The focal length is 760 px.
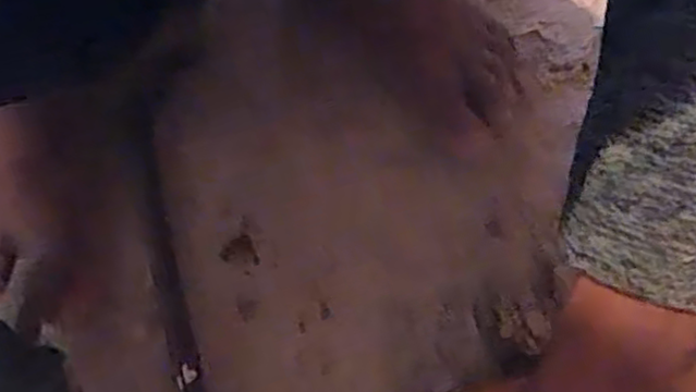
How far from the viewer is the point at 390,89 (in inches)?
21.26

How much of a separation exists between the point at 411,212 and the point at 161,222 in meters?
0.16

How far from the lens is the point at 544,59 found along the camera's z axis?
541mm

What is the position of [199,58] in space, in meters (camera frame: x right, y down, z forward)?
(-0.098, -0.096, 0.573)

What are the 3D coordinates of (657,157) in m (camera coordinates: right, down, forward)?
(0.113, -0.014, 0.264)

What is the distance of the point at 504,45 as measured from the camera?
0.54m

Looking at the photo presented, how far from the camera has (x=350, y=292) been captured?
0.49m

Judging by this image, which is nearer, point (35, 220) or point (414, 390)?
point (414, 390)

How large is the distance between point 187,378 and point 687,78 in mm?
332

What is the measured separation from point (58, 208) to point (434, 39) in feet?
0.86

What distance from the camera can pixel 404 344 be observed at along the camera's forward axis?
46.9 cm

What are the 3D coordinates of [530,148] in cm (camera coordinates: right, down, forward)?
(12.5, -3.3, 50.9)

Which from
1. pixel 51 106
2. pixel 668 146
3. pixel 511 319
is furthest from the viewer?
pixel 51 106

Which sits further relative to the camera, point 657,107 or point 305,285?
point 305,285

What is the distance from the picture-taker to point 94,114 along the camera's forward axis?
1.810 feet

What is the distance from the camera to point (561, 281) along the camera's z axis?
451 mm

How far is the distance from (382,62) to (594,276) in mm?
309

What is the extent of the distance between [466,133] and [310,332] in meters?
0.17

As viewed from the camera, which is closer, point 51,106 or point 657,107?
point 657,107

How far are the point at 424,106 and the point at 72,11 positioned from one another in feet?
0.80

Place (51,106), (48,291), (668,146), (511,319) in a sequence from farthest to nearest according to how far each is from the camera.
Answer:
(51,106)
(48,291)
(511,319)
(668,146)

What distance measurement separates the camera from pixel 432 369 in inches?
17.96

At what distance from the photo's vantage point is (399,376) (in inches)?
18.14
